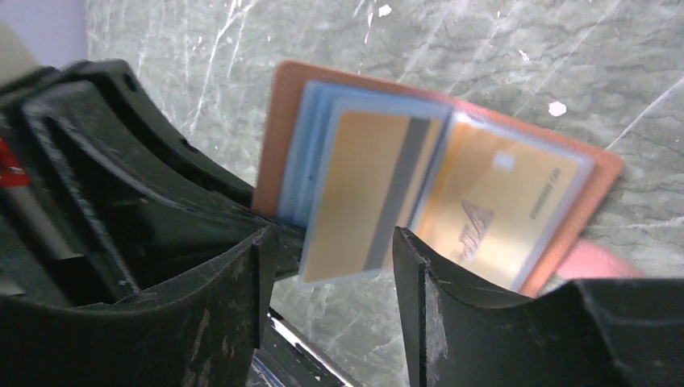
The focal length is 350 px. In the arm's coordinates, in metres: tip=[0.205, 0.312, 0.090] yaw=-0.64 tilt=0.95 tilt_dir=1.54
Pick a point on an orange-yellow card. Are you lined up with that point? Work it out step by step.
Orange-yellow card: pixel (355, 185)
Going straight down, the gripper lands at: (377, 222)
Error right in the picture ≈ -0.002 m
Error up in the picture ≈ 0.020 m
Picture right, in the arm's axes = (cos(yaw), sin(yaw)) = (cos(-0.64), sin(-0.64)) = (0.802, -0.597)
Picture up, in the arm's axes = (-sin(yaw), cos(yaw)) = (0.597, 0.802)
Move = error right * picture right + error up * picture up = -0.002 * (0.802, -0.597) + 0.020 * (0.597, 0.802) = (0.010, 0.017) m
Goal = tip + move = (0.205, 0.312) + (0.010, 0.017) = (0.215, 0.329) m
Length of the move = sqrt(0.010^2 + 0.017^2) = 0.01972 m
Lined up (within 0.02 m)? 0.01972 < 0.02, so yes
